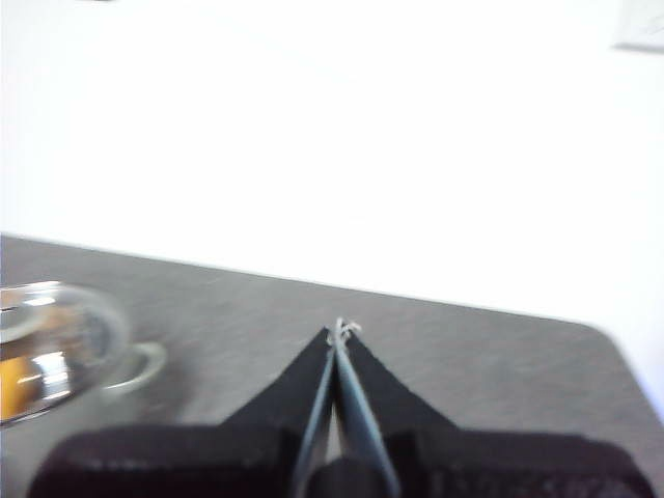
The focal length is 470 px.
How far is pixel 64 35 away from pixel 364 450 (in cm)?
90.9

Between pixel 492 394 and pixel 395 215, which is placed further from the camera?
pixel 395 215

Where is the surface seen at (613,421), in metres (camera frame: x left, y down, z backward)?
(-0.375, 0.240, -0.644)

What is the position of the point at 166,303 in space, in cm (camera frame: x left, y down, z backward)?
(29.4, 9.5, -79.4)

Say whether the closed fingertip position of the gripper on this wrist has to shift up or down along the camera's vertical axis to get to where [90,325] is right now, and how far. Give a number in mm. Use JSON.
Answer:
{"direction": "down", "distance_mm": 69}

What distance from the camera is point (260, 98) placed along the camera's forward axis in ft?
2.504

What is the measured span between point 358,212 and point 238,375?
0.342 metres

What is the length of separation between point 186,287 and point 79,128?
1.133ft

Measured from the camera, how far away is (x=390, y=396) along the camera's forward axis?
90 millimetres

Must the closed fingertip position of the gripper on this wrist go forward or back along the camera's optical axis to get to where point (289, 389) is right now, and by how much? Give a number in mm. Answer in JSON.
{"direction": "back", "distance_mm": 42}

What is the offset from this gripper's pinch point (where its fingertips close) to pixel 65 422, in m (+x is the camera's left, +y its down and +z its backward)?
(0.253, 0.136, -0.299)

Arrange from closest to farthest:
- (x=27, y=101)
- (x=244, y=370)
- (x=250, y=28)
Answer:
(x=244, y=370) → (x=250, y=28) → (x=27, y=101)

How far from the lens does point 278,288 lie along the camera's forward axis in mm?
872

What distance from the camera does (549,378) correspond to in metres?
0.716

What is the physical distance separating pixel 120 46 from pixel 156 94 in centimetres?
8.9

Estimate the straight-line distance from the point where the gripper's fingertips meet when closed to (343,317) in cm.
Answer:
68.3

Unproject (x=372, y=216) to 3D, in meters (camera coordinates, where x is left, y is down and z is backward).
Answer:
(-0.058, -0.055, -0.824)

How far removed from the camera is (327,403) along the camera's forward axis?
0.108 meters

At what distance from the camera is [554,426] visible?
24.69 inches

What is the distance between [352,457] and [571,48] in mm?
715

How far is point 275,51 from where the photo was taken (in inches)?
28.66

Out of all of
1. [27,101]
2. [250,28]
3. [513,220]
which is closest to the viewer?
[250,28]

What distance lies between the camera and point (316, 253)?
880 mm

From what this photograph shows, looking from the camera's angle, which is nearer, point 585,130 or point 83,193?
point 585,130

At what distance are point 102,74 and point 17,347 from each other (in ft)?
1.550

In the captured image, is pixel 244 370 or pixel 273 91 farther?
pixel 273 91

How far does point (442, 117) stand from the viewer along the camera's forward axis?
0.725 metres
